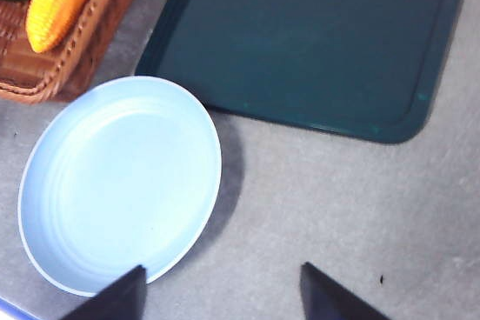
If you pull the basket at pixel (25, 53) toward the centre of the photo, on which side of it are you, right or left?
right
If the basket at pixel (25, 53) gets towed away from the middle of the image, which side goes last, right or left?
right
